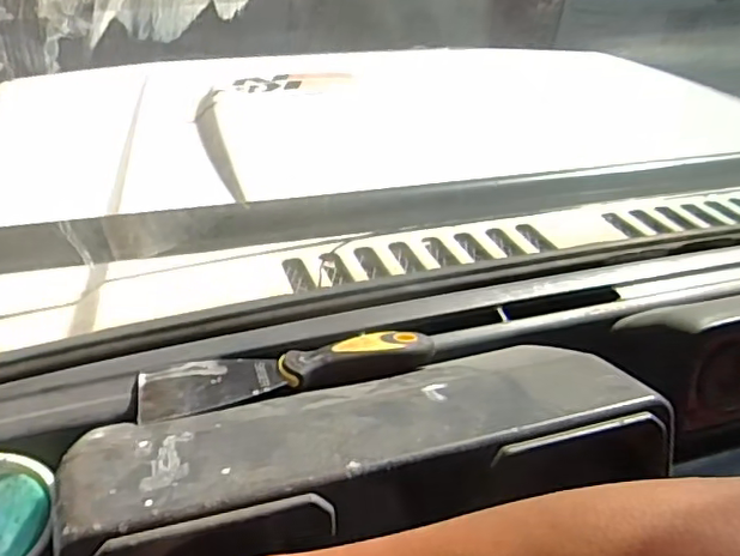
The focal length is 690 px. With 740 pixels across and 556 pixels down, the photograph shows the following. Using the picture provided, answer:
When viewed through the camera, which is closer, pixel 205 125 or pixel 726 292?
pixel 726 292

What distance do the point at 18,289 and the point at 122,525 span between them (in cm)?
51.8

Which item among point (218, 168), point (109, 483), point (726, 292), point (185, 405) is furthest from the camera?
point (218, 168)

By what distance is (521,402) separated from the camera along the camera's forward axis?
41.0cm

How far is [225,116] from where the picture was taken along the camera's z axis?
3.490 ft

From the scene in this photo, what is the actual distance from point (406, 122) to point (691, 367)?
702mm

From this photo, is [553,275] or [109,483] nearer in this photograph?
[109,483]

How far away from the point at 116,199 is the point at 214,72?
2.163 feet

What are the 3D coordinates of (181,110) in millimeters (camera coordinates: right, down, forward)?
(-327, -289, 1203)

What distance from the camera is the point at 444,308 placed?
58.6 centimetres

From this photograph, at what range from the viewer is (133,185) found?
0.91 metres

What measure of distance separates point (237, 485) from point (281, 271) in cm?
41.2

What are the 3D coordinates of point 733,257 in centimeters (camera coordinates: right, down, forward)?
(35.7, -2.1, 68.2)

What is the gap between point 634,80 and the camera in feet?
4.55

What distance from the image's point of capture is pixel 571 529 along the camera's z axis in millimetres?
214

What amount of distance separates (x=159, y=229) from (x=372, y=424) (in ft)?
0.79

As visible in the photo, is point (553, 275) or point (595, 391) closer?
point (595, 391)

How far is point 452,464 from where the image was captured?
0.36 m

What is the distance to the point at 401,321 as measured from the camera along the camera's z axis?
0.56 metres

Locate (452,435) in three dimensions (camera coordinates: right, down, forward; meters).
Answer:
(0.045, 0.085, 0.377)

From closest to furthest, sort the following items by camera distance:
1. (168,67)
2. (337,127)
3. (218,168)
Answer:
(218,168)
(337,127)
(168,67)

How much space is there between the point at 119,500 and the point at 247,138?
739mm

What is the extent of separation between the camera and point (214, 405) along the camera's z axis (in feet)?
1.49
